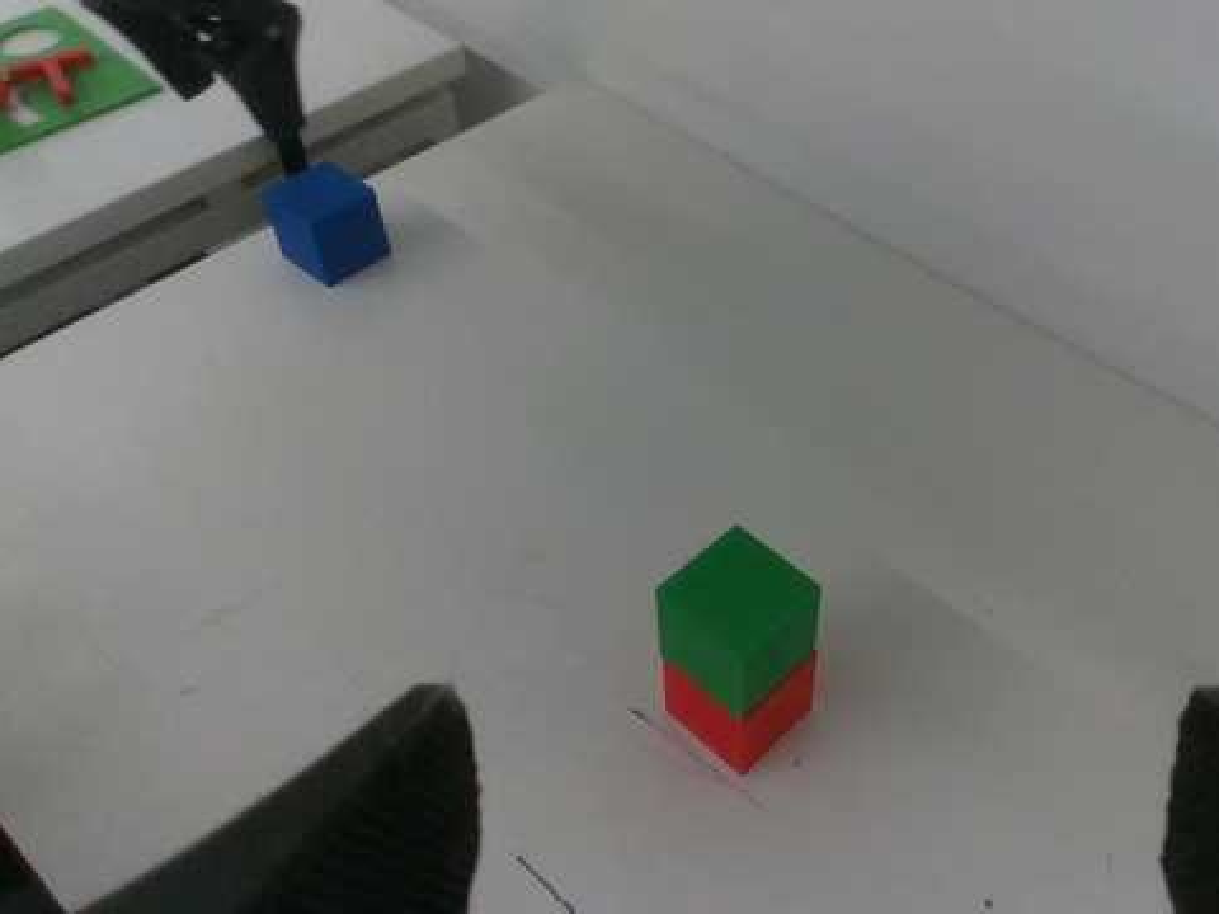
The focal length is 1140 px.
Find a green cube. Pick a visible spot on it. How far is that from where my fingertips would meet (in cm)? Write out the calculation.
Where the fingertips would meet: at (823, 771), depth ≈ 11.9 cm
Green cube: at (737, 600), depth ≈ 47.2 cm
Ahead = object depth − fingertip depth = 47.2 − 11.9 = 35.3 cm
Right of the fingertips ≈ -1.3 cm
Down from the fingertips ≈ 2.5 cm
Straight-line distance = √(ahead² + right² + down²) = √(35.3² + (-1.3)² + 2.5²) = 35.4 cm
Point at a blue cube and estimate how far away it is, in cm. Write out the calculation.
Position in the image: (321, 204)
Edge pixels: (280, 247), (378, 198)
Size in pixels = √((378 − 280)² + (247 − 198)²) = 110 px
Actual size ≈ 7.2 cm
Depth = focal length × actual size ÷ size in pixels = 1140 × 7.2 ÷ 110 = 74.6 cm
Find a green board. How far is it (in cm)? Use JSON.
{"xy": [113, 85], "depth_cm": 87.9}
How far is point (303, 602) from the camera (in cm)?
59.3
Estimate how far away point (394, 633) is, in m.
0.58
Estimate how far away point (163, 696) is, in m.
0.55
